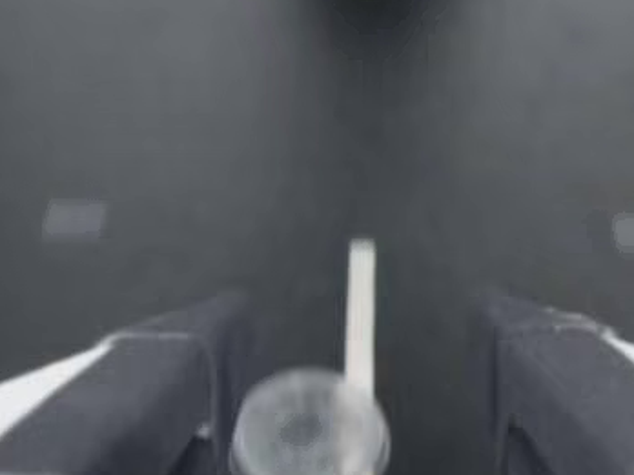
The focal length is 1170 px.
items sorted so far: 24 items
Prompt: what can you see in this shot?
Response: a pale round object, a thin whitish stick, dark gripper fingers, a dark surface

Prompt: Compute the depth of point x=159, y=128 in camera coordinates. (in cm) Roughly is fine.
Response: about 48 centimetres

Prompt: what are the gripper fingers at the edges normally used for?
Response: grasping and holding objects

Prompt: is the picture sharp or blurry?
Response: pretty blurry

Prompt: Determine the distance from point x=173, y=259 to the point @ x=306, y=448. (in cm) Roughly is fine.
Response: about 11 centimetres

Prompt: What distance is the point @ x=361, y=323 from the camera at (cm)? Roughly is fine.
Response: about 41 centimetres

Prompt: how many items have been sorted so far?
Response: 24 items

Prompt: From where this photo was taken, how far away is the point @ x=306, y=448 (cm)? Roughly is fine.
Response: about 35 centimetres

